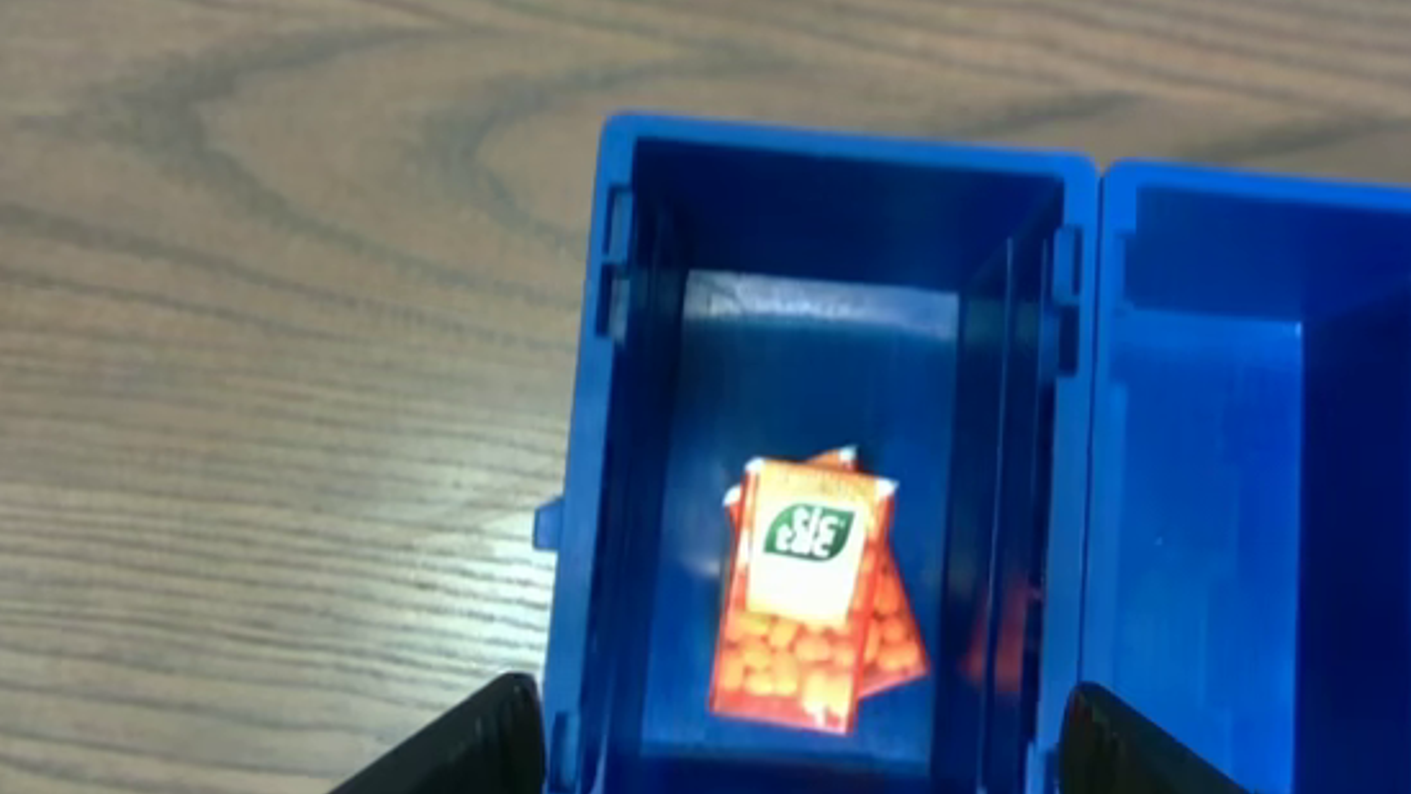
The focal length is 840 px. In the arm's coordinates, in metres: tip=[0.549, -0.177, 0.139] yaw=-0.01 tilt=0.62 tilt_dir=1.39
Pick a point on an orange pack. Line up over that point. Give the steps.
Orange pack: at (808, 607)
Where the gripper would land: (761, 640)
Offset right in the image ≈ 0.010 m
Offset up in the image ≈ 0.008 m
Image right, in the arm's axes = (cos(yaw), sin(yaw)) = (cos(-0.01), sin(-0.01)) = (1.000, -0.010)
Image up, in the arm's axes = (-sin(yaw), cos(yaw)) = (0.010, 1.000)
Move = offset right * image right + offset up * image up = 0.010 * (1.000, -0.010) + 0.008 * (0.010, 1.000) = (0.010, 0.008) m
Goal = tip + move = (0.549, -0.177) + (0.010, 0.008) = (0.559, -0.169) m
Length of the move = sqrt(0.010^2 + 0.008^2) = 0.013 m
Already lined up (within 0.02 m)? 0.013 < 0.02, so yes
